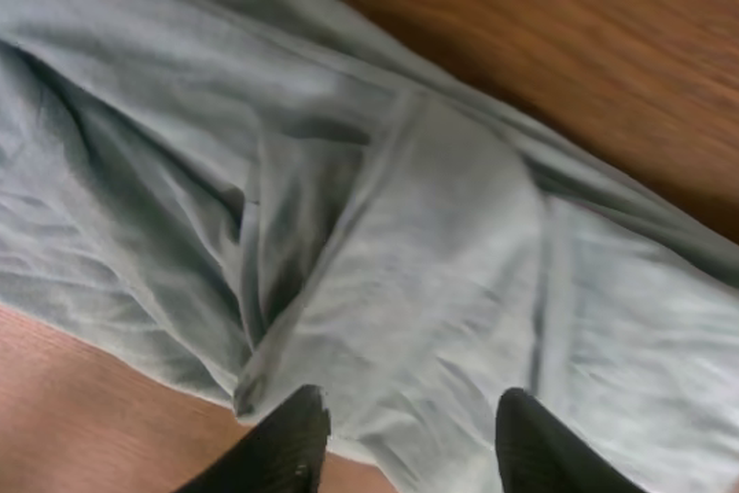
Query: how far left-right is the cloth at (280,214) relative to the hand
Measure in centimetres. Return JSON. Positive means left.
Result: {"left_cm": 4.4}
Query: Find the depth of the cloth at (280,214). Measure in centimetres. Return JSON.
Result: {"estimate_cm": 15.3}
